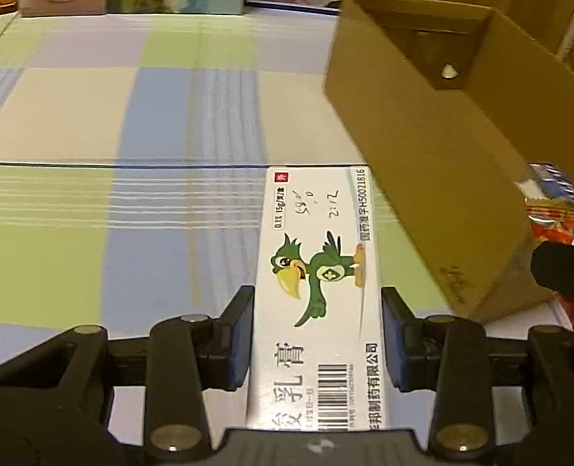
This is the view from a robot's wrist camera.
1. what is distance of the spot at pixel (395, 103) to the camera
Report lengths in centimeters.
40.6 centimeters
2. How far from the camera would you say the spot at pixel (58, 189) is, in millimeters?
401 millimeters
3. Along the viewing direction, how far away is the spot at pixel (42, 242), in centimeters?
36.1 centimeters
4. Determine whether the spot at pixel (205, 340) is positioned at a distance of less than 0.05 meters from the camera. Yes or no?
No
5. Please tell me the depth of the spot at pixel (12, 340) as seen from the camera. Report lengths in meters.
0.300 meters
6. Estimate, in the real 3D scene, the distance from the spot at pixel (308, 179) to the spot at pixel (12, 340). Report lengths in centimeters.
25.6 centimeters
